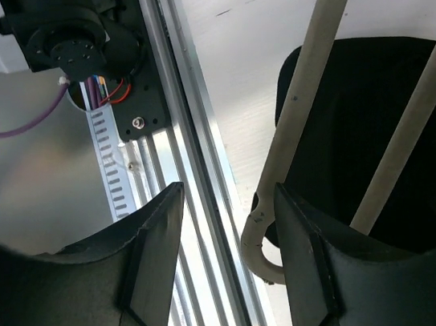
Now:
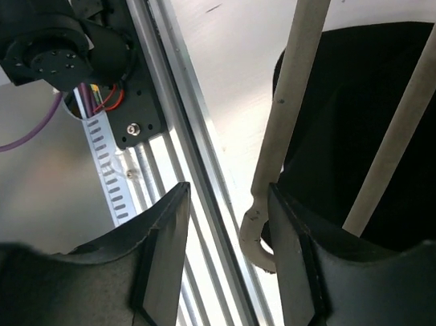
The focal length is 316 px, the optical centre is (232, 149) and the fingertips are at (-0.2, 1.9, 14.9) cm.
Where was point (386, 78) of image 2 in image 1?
[382, 86]
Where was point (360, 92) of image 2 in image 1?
[358, 99]
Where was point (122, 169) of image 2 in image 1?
[124, 161]
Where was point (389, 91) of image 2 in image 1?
[385, 99]
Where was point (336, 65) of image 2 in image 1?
[336, 72]
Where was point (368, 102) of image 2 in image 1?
[365, 109]
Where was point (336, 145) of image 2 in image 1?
[334, 147]
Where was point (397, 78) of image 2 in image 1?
[392, 87]
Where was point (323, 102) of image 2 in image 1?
[324, 106]
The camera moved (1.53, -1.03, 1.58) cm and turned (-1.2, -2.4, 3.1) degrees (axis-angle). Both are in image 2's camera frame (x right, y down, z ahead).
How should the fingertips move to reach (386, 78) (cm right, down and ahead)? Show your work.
Same point in image 1: (382, 86)
Lens distortion: small
With the camera's turn undone = (382, 86) rotated by (1.2, 2.4, -3.1) degrees = (395, 69)
Shift in x = 395 - 386 = 9 px, too small to triangulate
Depth by eye ≈ 23.2 cm
Right of the camera ≈ 11.5 cm
Down from the camera ≈ -5.3 cm
Offset = (right, down, depth) - fingertips = (11.5, -5.3, 23.2) - (-0.2, 1.9, 14.9) = (11.7, -7.2, 8.3) cm
Is that point where the fingertips would close? no
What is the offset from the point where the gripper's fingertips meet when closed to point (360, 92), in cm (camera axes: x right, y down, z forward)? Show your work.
Same point in image 1: (358, 99)
Lens distortion: small
With the camera's turn undone = (358, 99) rotated by (1.2, 2.4, -3.1) degrees = (371, 84)
Shift in x = 371 - 360 = 11 px
Pixels from centre = 371 - 232 = 139 px
Depth = (focal length · move right - pixels from centre · move ahead) / shift = (316 · 1.53 - 139 · 1.58) / 11 = (483.48 - 219.62) / 11 = 263.86 / 11 = 24.0 cm
Right of the camera = (x - centre x) · depth / focal length = (360 - 232) · 24.0 / 316 = 9.7 cm
Down from the camera = (y - centre y) · depth / focal length = (92 - 149) · 24.0 / 316 = -4.3 cm
Offset = (right, down, depth) - fingertips = (9.7, -4.3, 24.0) - (-0.2, 1.9, 14.9) = (9.9, -6.2, 9.1) cm
Is that point where the fingertips would close? no
